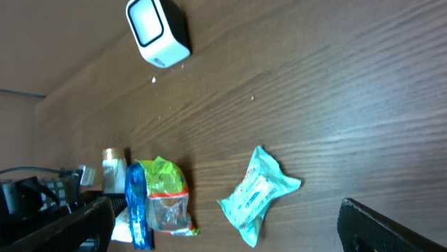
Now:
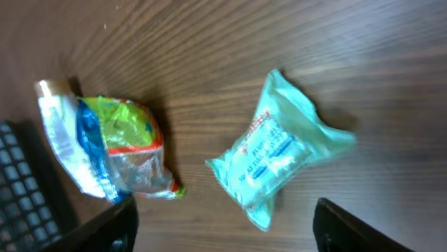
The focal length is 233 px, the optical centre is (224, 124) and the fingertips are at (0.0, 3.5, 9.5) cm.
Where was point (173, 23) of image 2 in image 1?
[203, 119]
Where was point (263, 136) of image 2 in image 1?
[251, 181]
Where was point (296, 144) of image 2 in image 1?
[269, 184]
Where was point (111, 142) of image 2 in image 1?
[154, 189]
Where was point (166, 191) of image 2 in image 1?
[185, 229]
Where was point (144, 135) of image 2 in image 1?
[178, 184]
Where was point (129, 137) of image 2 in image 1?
[167, 186]
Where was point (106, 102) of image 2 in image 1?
[159, 161]
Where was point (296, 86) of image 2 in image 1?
[269, 154]
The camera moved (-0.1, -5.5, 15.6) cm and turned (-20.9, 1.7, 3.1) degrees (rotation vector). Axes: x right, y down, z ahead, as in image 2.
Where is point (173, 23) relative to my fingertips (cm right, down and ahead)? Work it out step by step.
In image 1: (203, 119)
Lens distortion: small, but the point shifts too little to triangulate reliably
Estimated depth ≈ 24.8 cm
Right of the camera = (x - centre x) * depth / focal length = (173 - 224) * 24.8 / 233 = -5.4 cm
Down from the camera = (y - centre y) * depth / focal length = (23 - 124) * 24.8 / 233 = -10.8 cm
Offset = (right, down, depth) - fingertips = (-5.4, -10.8, 24.8) - (0.0, 3.5, 9.5) = (-5.4, -14.3, 15.3) cm
Between the fingers? no
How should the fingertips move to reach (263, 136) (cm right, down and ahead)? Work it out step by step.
In image 1: (251, 181)
Lens distortion: small
Without the rotation = (251, 181) rotated by (20.9, -1.7, -3.1) degrees = (244, 93)
Disparity in y = 93 - 136 = -43 px
Pixels from centre = 93 - 124 = -31 px
Depth = (focal length * move down - pixels from centre * move ahead) / disparity = (233 * (-5.5) - (-31) * 15.6) / (-43) = (-1281.5 - (-483.6)) / (-43) = -797.9 / (-43) = 18.6 cm
Right of the camera = (x - centre x) * depth / focal length = (263 - 224) * 18.6 / 233 = 3.1 cm
Down from the camera = (y - centre y) * depth / focal length = (136 - 124) * 18.6 / 233 = 1.0 cm
Offset = (right, down, depth) - fingertips = (3.1, 1.0, 18.6) - (0.0, 3.5, 9.5) = (3.1, -2.5, 9.1) cm
Between the fingers? no
